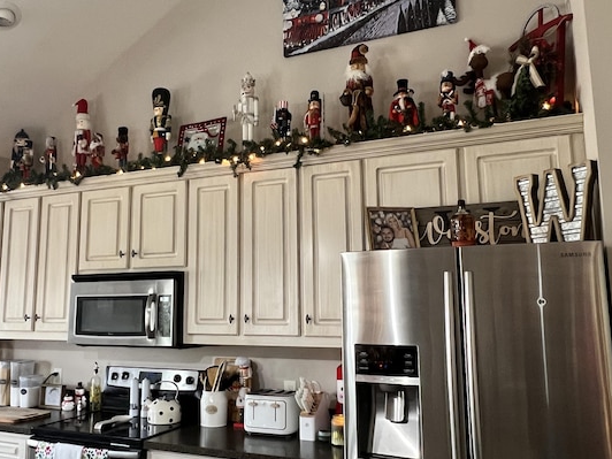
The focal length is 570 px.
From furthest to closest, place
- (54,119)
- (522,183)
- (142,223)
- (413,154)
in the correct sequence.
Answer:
(54,119)
(142,223)
(413,154)
(522,183)

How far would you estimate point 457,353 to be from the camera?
209 centimetres

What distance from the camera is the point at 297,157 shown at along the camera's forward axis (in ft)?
9.87

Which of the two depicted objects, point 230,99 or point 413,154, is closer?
point 413,154

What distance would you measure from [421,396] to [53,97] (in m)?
3.32

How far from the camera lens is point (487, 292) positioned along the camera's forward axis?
2064 mm

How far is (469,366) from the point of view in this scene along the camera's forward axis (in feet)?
6.74

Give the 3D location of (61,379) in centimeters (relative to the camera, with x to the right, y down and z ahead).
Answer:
(-169, 103, 392)

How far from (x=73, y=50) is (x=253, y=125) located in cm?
144

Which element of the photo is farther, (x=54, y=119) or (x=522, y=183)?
(x=54, y=119)

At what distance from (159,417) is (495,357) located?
1.96m

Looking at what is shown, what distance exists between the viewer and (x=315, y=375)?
10.5ft

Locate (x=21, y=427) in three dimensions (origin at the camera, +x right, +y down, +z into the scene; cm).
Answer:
(-160, 111, 318)

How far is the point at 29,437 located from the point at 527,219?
2.83 metres

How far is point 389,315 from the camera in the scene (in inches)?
88.0

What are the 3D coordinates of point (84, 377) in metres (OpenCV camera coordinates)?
(-1.50, 1.01, 3.85)

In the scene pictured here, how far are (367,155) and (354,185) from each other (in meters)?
0.16

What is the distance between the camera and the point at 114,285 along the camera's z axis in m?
3.38

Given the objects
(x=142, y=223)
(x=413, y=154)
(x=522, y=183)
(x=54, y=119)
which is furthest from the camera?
(x=54, y=119)

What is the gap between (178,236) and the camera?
129 inches

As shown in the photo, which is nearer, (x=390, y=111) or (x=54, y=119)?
(x=390, y=111)

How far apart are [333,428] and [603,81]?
1900 mm

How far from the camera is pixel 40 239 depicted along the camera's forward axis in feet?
12.2
